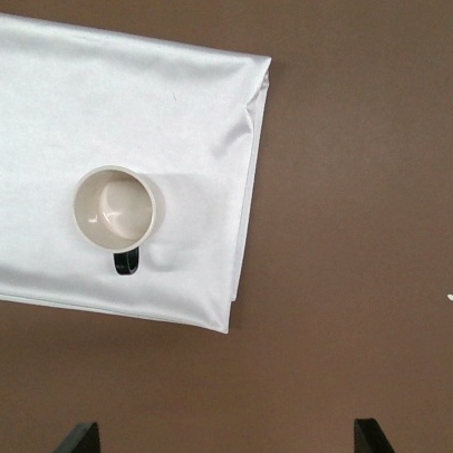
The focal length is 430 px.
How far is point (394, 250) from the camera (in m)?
0.572
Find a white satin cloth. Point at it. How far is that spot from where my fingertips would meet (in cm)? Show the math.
Where the fingertips would meet: pixel (228, 426), depth ≈ 16.4 cm
White satin cloth: pixel (15, 105), depth ≈ 53.3 cm
Ahead = object depth − fingertip depth = 53.3 − 16.4 = 36.9 cm
Right of the fingertips ≈ -29.1 cm
Down from the fingertips ≈ -26.4 cm
Straight-line distance = √(ahead² + right² + down²) = √(36.9² + (-29.1)² + (-26.4)²) = 53.9 cm
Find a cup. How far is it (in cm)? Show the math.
Location: (114, 201)
Edges: (90, 241), (149, 187)
Size in pixels = √((149 − 90)² + (241 − 187)²) = 80 px
Real size ≈ 10.1 cm
Distance = focal length × real size / size in pixels = 430 × 10.1 / 80 = 54.3 cm
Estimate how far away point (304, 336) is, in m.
0.590
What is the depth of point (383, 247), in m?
0.571
